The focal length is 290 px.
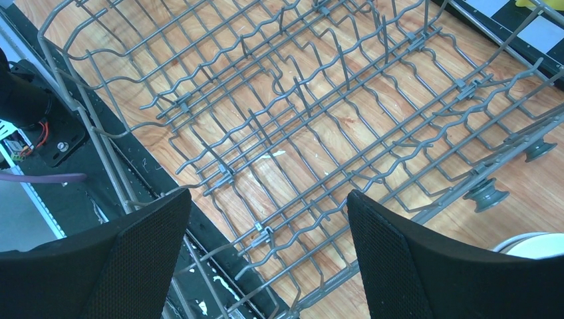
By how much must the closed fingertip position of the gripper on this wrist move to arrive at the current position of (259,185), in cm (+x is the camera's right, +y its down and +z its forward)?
(-1.9, 1.5, 20.0)

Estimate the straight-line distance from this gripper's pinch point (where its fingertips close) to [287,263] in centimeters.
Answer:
20.0

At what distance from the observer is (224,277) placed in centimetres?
33.0

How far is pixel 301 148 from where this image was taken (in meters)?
0.353

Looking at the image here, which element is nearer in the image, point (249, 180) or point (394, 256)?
point (394, 256)

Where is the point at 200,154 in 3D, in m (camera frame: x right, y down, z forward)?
(-0.102, -0.004, 0.369)

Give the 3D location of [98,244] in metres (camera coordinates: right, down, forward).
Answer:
(-0.049, 0.023, 0.076)

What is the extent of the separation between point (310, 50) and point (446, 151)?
0.210m

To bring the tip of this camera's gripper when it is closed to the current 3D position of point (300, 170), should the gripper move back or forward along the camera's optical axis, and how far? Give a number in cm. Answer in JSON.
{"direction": "forward", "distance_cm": 19.7}

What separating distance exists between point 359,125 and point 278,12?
20.6 cm

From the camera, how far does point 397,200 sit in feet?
1.040

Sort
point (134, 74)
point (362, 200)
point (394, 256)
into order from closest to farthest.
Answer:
point (394, 256) < point (362, 200) < point (134, 74)

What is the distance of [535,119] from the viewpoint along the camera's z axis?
31.3cm

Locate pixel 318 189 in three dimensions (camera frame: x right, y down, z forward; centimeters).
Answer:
(4.6, 3.8, 33.7)

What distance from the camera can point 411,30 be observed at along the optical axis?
0.368 meters

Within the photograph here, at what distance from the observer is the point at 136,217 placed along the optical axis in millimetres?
101

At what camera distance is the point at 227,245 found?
0.323m

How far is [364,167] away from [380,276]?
0.236m

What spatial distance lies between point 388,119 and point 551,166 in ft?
0.569

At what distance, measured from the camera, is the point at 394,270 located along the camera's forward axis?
8.9 cm

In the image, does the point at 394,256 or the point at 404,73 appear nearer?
the point at 394,256

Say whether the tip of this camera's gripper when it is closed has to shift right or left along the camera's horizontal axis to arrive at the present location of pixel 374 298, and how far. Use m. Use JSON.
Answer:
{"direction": "right", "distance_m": 0.042}

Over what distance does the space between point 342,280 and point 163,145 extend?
281 millimetres

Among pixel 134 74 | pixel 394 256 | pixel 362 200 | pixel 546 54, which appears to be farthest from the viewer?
pixel 134 74

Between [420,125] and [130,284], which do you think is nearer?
[130,284]

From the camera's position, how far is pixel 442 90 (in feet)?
1.123

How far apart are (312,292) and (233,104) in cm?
24.8
